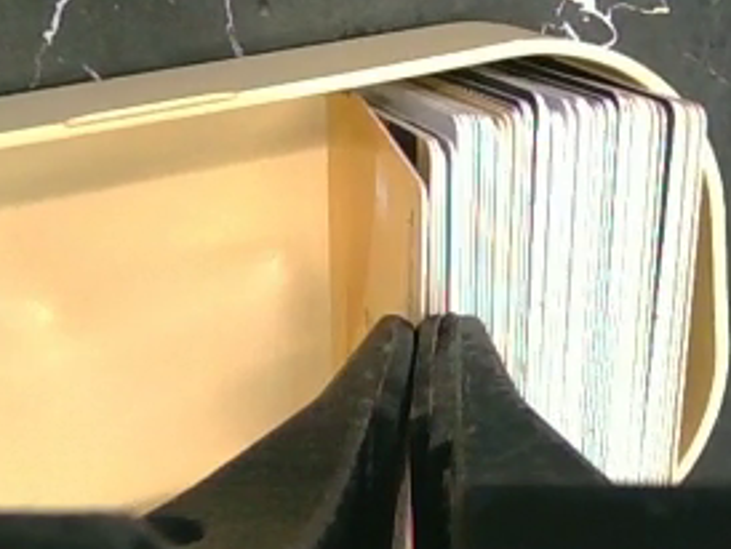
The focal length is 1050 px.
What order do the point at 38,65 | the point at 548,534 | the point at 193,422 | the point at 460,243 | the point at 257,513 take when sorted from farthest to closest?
the point at 193,422, the point at 38,65, the point at 460,243, the point at 257,513, the point at 548,534

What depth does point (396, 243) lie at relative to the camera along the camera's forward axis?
0.165 metres

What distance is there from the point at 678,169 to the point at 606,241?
16mm

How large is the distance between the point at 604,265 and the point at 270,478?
3.49 inches

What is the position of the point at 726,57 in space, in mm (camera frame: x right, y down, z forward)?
(80, -48, 224)

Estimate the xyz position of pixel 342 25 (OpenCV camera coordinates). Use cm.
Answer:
(-0.4, -4.9, 20.3)

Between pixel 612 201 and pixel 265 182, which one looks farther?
pixel 265 182

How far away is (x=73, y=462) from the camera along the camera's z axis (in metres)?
0.218

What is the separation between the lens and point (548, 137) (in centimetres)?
15.4

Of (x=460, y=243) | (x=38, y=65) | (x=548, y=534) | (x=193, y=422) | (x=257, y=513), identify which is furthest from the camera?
(x=193, y=422)

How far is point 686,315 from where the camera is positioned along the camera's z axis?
17.1 centimetres

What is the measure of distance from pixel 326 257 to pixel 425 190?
6.8cm

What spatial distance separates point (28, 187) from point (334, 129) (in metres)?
0.057

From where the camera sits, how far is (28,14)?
19.1cm

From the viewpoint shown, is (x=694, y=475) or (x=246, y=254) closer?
(x=246, y=254)

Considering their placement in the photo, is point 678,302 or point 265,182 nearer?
point 678,302

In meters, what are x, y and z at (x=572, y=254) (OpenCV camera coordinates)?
(0.032, -0.003, 0.161)

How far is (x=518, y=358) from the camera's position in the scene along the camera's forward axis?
16.5 centimetres

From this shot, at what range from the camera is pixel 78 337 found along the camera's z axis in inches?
8.25

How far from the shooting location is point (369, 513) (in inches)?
3.82

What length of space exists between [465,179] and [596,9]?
0.082 m

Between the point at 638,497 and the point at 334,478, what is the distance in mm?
58

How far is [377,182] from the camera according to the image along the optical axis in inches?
6.85
